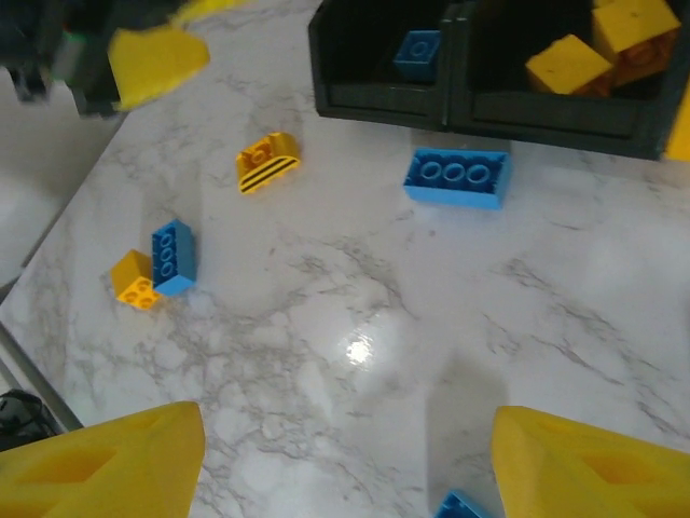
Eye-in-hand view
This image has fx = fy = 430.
vertically in the picture, does the blue lego at pixel x=174, y=240 go down or up to reach the yellow brick at pixel x=568, y=67?
Up
left or right: which way must the blue lego at pixel x=174, y=240 shift to be centred horizontally in the frame?
Right
To line the gripper up with the yellow brick at pixel x=568, y=67 along the image's horizontal axis, should it move left or right?
Right
Would the long blue plastic brick at pixel x=464, y=178 be too far for the gripper if its fingertips can move just 0.1 metres?
Yes
depth check: moving the yellow brick at pixel x=568, y=67 to the blue lego at pixel x=174, y=240, does it go closer to the camera or farther from it?
Farther
